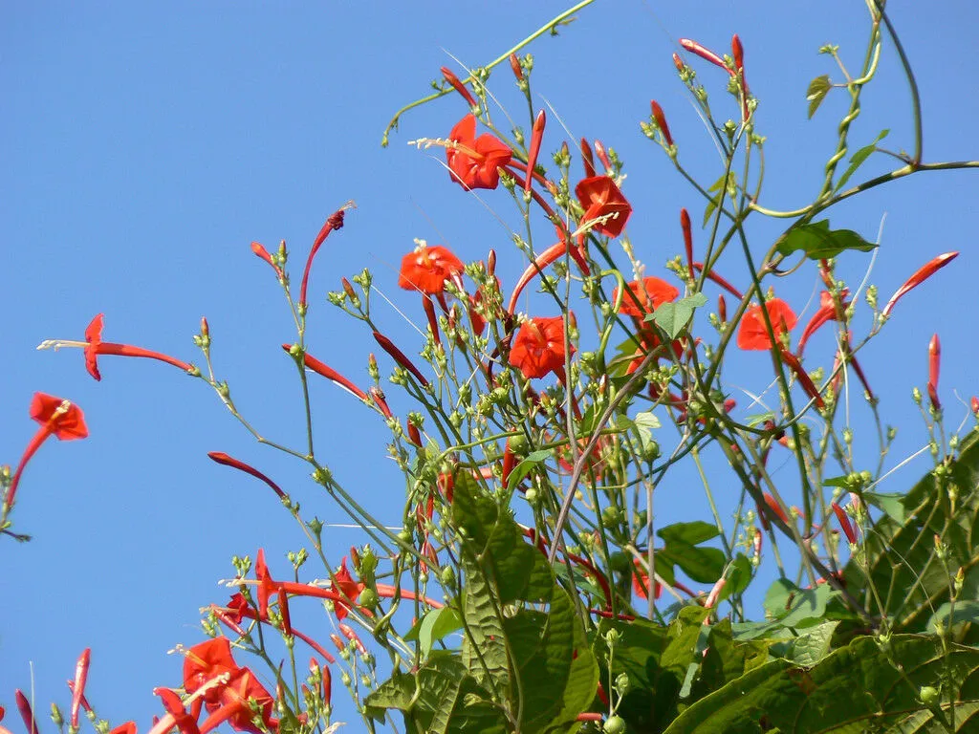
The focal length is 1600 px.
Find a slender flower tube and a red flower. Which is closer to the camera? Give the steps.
Slender flower tube: at (112, 349), depth ≈ 49.2 cm
Red flower: at (51, 424), depth ≈ 44.6 cm
Depths: 44.6 < 49.2
Answer: red flower
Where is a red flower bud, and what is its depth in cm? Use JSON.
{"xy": [534, 147], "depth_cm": 47.7}
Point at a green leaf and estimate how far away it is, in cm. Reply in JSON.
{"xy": [821, 241], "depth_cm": 43.8}
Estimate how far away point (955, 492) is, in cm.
41.8
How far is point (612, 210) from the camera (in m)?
0.46
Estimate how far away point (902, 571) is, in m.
0.43
